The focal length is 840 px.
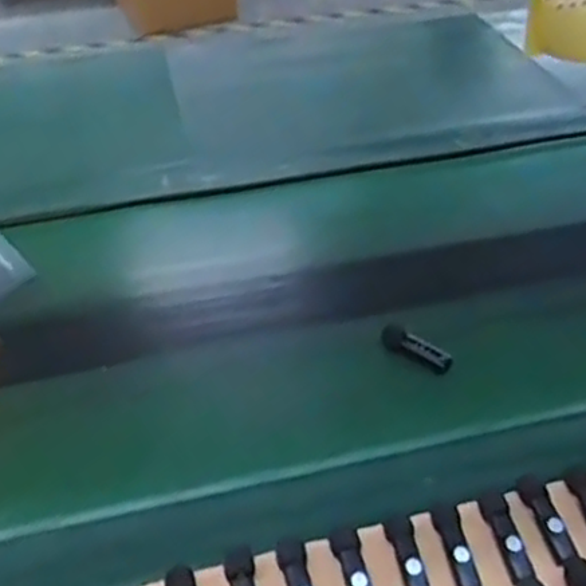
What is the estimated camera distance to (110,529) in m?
0.60

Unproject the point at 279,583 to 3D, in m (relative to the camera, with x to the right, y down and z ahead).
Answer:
(-0.008, 0.185, 0.556)

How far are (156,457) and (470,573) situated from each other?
335 mm

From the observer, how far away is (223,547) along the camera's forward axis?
599mm

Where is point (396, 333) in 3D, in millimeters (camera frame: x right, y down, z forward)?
(90, 34, 738)

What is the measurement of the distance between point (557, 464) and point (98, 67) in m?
1.03

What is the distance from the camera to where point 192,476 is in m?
0.79

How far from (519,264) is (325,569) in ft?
1.17

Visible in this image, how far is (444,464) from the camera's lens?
0.63 metres

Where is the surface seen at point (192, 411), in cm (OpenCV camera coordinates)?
(-9.2, 10.7, 78.8)

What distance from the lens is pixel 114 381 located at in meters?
0.79

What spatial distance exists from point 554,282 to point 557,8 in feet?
1.23

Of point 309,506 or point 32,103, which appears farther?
point 32,103

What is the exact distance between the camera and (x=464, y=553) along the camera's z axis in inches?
22.17

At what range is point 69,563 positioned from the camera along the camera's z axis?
22.85 inches

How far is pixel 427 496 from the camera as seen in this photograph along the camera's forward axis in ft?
2.02

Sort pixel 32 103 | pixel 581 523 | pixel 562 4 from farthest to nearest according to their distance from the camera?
pixel 32 103, pixel 581 523, pixel 562 4

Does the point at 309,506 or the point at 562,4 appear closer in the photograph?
the point at 562,4

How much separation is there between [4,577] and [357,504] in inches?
9.53

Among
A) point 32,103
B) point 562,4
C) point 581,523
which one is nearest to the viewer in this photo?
point 562,4

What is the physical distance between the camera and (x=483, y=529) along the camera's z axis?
579 millimetres

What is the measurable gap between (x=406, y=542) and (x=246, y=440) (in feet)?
0.80

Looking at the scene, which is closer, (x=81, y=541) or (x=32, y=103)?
(x=81, y=541)
